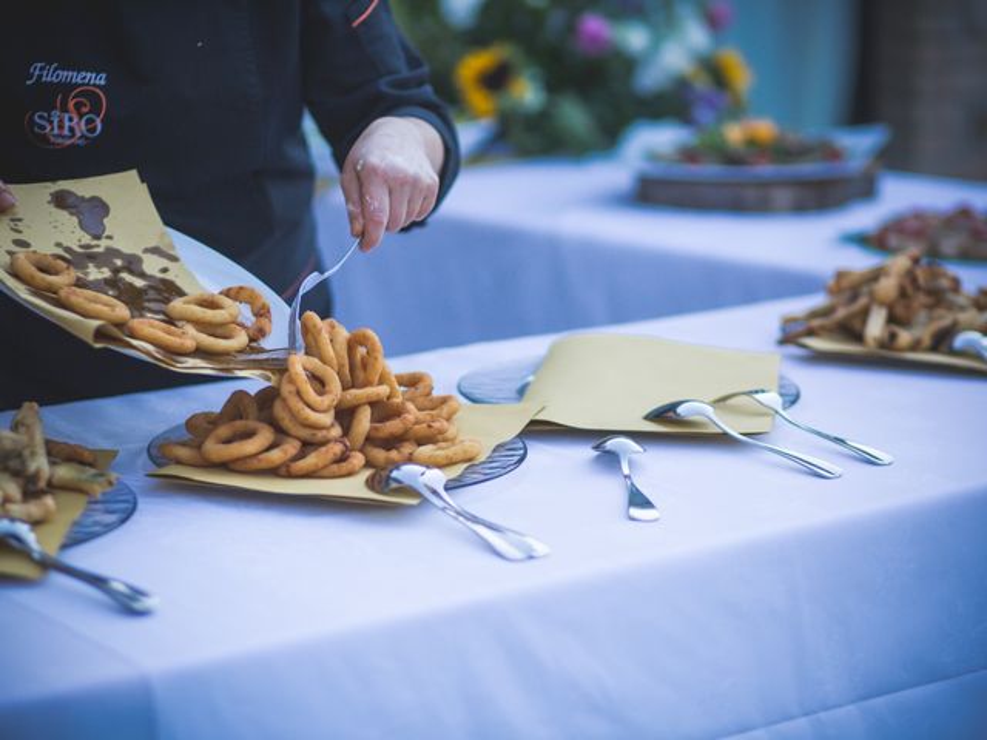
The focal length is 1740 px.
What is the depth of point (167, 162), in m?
1.920
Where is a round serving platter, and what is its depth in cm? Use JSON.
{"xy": [468, 477], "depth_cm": 143.5}
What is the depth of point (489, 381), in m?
1.729
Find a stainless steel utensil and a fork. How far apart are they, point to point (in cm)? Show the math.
Stainless steel utensil: pixel (716, 421), depth ≈ 152.4 cm
Fork: pixel (306, 289), depth ≈ 150.9 cm
Difference across the image ≈ 37.5 cm
Depth difference = 152.4 - 150.9 = 1.5 cm
Total distance = √(difference across the image² + depth difference²) = √(37.5² + 1.5²) = 37.5 cm
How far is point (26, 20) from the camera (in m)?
1.820
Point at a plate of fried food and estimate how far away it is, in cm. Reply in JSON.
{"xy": [336, 426], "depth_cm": 144.2}
